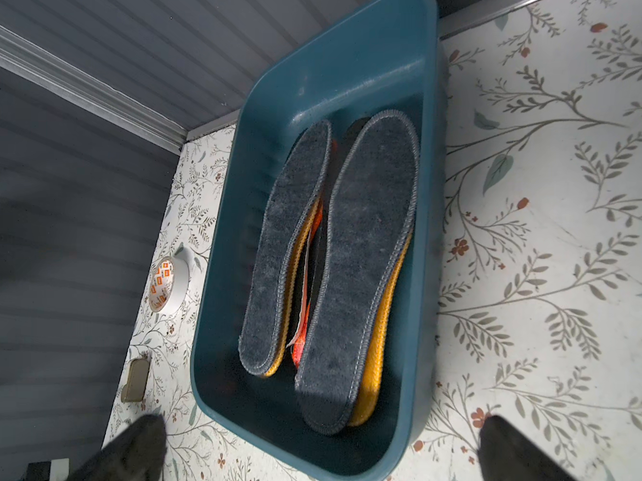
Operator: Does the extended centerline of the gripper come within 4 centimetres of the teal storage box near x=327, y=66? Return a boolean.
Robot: False
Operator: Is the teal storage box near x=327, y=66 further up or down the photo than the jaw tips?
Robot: In the photo, the teal storage box near x=327, y=66 appears further up.
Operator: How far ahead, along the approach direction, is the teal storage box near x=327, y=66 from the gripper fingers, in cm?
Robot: The teal storage box near x=327, y=66 lies ahead of the gripper tips, along the gripper axis, by 32.2 centimetres.
